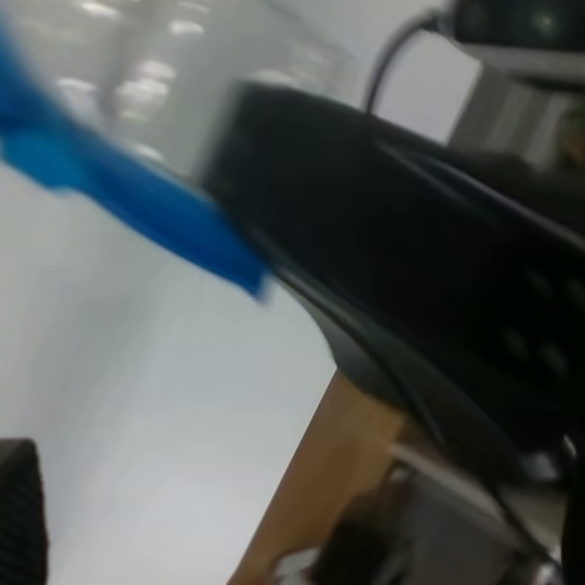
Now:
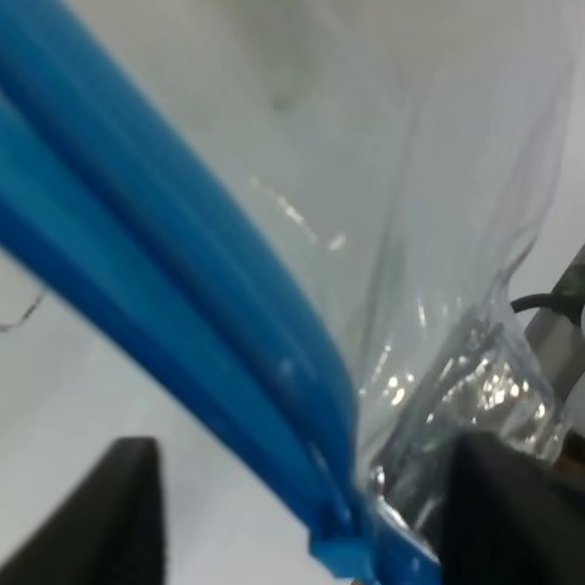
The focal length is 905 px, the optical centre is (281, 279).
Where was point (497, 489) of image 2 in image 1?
on the gripper
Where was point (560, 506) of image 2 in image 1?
on the gripper
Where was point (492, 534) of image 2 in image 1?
on the gripper
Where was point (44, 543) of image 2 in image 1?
on the gripper
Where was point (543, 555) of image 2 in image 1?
on the gripper
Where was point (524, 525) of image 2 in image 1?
on the gripper
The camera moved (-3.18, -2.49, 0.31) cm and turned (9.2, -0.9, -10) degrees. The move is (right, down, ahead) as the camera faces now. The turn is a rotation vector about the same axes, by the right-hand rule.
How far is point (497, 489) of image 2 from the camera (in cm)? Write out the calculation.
Same point in image 1: it moves with the camera, so can't triangulate
Depth ~ 11.6 cm
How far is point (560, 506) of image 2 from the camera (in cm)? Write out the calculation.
Same point in image 1: it moves with the camera, so can't triangulate
Depth ~ 10.1 cm
